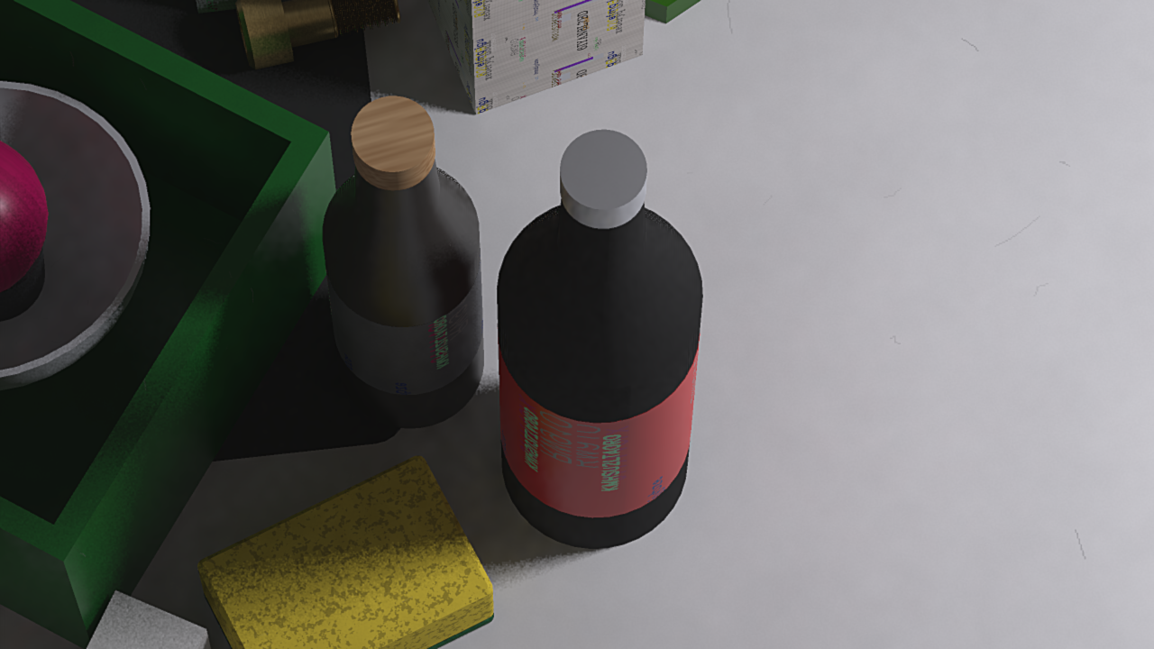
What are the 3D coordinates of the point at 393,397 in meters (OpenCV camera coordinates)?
(-0.073, 0.029, 1.752)

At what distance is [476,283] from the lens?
1.69m

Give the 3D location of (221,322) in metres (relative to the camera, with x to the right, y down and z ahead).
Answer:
(-0.137, -0.001, 1.686)

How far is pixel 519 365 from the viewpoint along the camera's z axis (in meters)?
1.61

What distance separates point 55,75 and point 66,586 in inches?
8.91

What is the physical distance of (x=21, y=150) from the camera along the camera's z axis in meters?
1.76

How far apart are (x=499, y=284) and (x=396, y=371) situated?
12.7 centimetres

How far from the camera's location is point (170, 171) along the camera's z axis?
5.919 feet

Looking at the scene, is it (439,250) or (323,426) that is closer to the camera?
(439,250)

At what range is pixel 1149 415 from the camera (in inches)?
70.52

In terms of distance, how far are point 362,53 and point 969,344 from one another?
0.28 metres

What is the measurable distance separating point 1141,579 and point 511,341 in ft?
1.04

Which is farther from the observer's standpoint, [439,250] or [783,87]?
[783,87]

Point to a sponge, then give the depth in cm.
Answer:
[354,572], 172.2 cm

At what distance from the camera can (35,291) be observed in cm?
174.1

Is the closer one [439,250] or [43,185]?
[439,250]

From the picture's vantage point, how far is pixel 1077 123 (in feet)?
6.03

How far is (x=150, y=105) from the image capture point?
1.75 meters
